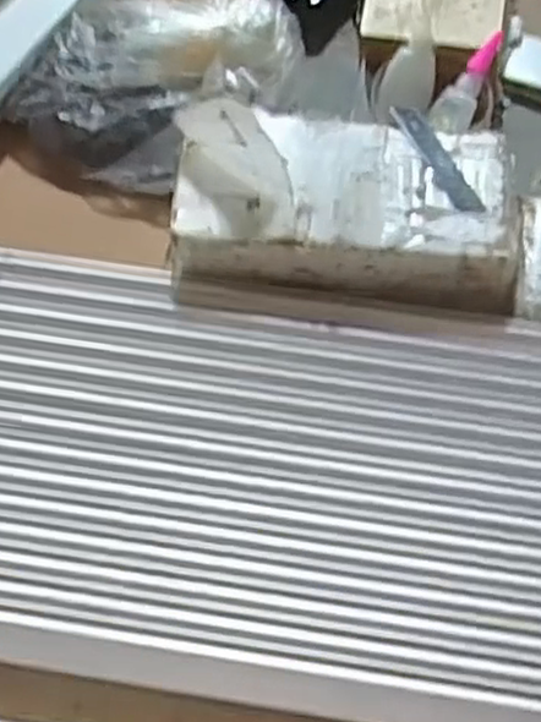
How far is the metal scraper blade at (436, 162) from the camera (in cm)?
58.6
